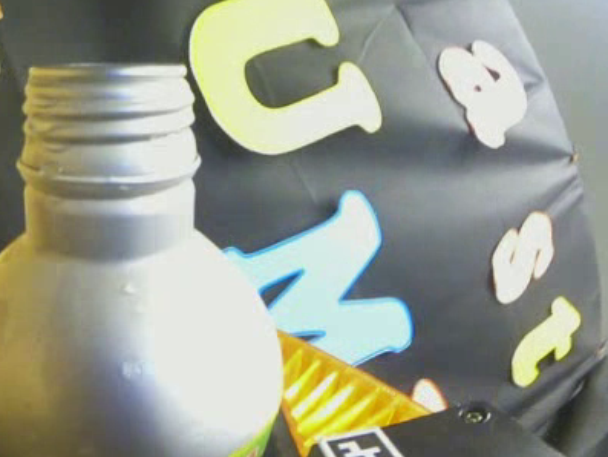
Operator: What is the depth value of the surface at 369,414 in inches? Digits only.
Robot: 4.1
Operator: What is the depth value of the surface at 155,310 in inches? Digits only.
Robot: 3.0
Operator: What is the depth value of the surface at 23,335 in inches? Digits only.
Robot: 2.8
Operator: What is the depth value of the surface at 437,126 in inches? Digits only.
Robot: 37.1
